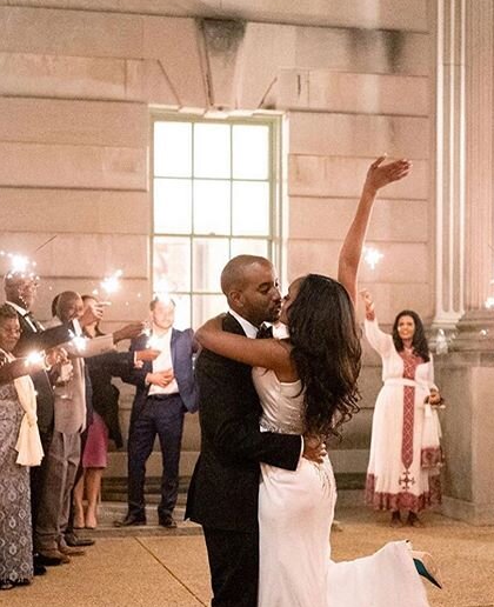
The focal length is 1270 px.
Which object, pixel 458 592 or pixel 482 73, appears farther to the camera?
pixel 482 73

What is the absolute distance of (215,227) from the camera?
13370mm

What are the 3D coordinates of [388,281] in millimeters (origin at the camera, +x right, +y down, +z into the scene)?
(1477, -227, 13215)

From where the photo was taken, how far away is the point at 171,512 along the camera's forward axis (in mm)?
11078

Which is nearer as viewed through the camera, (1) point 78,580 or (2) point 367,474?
(1) point 78,580

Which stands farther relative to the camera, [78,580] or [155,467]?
[155,467]

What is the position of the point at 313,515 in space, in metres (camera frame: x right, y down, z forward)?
(0.26, 0.82, 4.90)

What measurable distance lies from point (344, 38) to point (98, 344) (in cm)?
542

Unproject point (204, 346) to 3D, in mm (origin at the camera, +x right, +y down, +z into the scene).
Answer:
(-166, 166, 4914)

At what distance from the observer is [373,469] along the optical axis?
37.7 ft

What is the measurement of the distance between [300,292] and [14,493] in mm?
4321

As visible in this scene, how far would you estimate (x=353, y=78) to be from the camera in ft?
43.7

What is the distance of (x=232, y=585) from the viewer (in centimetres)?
488

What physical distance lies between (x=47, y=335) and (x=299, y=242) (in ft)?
15.6

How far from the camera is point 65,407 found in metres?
9.58

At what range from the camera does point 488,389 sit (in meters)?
11.6

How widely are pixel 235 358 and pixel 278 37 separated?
8.93 metres

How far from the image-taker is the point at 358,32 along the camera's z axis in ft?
43.9

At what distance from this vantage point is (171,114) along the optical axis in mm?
13259

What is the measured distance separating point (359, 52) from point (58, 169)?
3.39 m

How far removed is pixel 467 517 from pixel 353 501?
1598 millimetres
